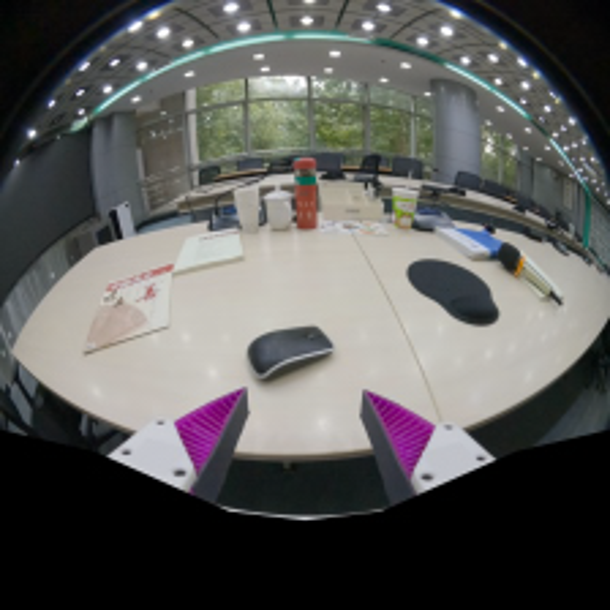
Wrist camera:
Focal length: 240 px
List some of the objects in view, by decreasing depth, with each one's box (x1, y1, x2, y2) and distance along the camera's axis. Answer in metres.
- black office chair: [199, 166, 221, 185], 3.943 m
- black office chair: [392, 155, 422, 180], 2.746 m
- black office chair: [455, 172, 482, 191], 2.719 m
- black office chair: [267, 158, 294, 174], 2.604 m
- white mug: [264, 188, 294, 229], 0.648 m
- white paper cup: [234, 185, 259, 234], 0.643 m
- green and white cup: [392, 188, 417, 229], 0.638 m
- red bottle: [294, 158, 319, 229], 0.599 m
- white notebook: [174, 229, 242, 275], 0.590 m
- magazine: [84, 264, 174, 354], 0.407 m
- black mouse pad: [406, 259, 498, 327], 0.395 m
- black computer mouse: [248, 327, 332, 379], 0.278 m

